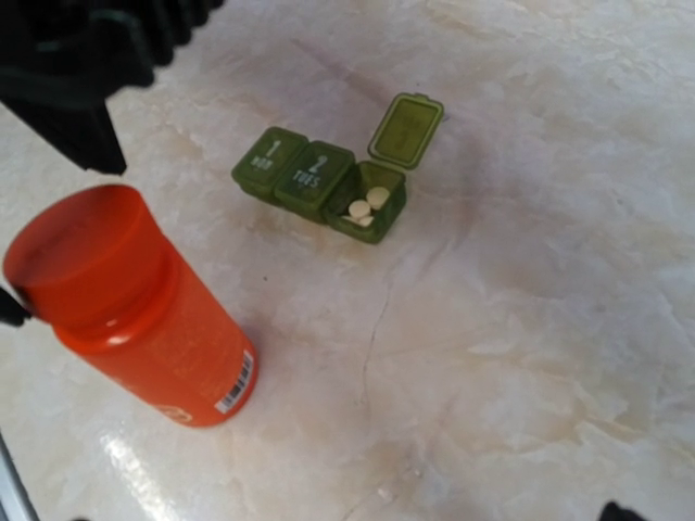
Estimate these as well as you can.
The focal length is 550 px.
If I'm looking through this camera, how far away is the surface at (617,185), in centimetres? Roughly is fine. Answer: 27 centimeters
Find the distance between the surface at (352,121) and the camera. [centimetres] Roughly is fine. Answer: 33 centimeters
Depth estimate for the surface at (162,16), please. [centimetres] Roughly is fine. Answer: 7 centimeters
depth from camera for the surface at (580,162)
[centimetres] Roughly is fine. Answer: 28 centimeters
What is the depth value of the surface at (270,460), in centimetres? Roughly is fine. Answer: 23 centimeters
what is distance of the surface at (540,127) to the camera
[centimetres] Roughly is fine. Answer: 30 centimeters
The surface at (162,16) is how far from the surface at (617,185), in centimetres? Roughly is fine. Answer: 26 centimeters
